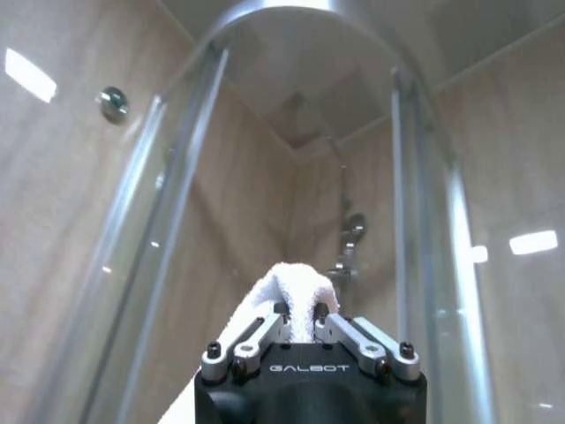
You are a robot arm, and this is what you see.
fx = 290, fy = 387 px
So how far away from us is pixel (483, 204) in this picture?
about 101.4 centimeters

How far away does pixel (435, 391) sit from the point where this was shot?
about 57.1 centimeters

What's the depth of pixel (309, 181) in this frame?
about 170.2 centimeters

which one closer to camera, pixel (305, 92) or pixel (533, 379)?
pixel (533, 379)

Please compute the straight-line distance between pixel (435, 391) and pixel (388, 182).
about 82.4 centimeters

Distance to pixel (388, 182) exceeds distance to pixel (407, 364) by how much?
about 115.6 centimeters

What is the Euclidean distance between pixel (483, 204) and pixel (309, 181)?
about 89.6 centimeters

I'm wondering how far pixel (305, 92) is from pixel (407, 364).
about 139.2 centimeters

